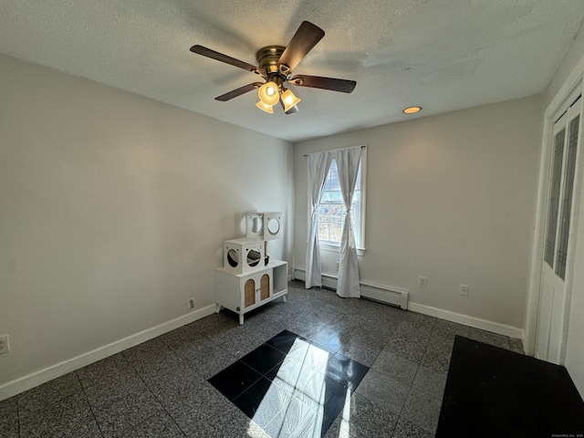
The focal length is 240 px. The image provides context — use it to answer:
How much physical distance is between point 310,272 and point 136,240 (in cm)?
228

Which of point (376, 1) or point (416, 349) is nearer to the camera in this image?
point (376, 1)

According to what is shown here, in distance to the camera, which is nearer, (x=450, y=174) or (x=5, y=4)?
(x=5, y=4)

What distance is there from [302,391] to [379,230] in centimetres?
205

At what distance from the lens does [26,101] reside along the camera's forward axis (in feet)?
5.33

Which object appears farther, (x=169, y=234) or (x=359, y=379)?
(x=169, y=234)

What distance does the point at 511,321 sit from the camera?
2.31 meters

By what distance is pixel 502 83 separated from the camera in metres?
1.90

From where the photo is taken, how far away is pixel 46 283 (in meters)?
1.74

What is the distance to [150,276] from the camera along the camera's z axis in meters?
2.29

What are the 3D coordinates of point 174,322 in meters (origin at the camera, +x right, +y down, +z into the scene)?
(-1.22, 1.08, 2.46)

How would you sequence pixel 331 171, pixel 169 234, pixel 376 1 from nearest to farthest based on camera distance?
pixel 376 1
pixel 169 234
pixel 331 171

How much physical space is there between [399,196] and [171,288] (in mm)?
2789

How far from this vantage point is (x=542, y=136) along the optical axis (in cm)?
203

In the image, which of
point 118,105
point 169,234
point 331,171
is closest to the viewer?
point 118,105

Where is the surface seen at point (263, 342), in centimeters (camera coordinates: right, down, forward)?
(-27, 118, 225)

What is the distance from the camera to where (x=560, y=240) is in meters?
1.59

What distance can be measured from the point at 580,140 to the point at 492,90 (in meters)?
1.07

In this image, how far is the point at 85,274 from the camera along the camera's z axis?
1910 mm

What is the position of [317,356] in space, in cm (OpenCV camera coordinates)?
(22, 120, 206)

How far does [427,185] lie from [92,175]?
10.7 ft

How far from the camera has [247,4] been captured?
1160 millimetres

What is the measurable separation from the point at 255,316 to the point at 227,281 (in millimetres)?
523
